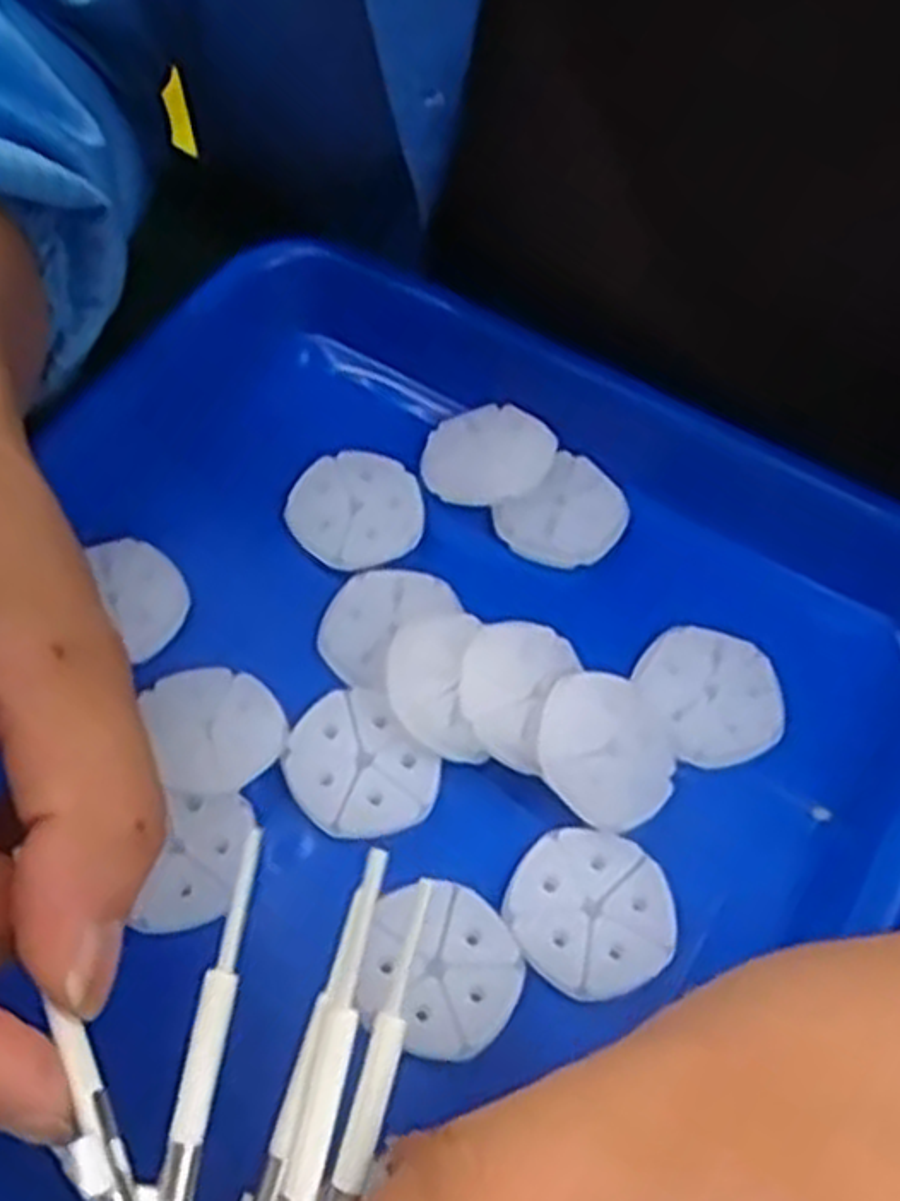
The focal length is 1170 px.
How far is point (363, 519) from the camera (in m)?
0.329
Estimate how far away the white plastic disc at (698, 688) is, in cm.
30.4
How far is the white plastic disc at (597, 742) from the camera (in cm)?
28.8
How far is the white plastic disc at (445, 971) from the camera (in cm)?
26.6
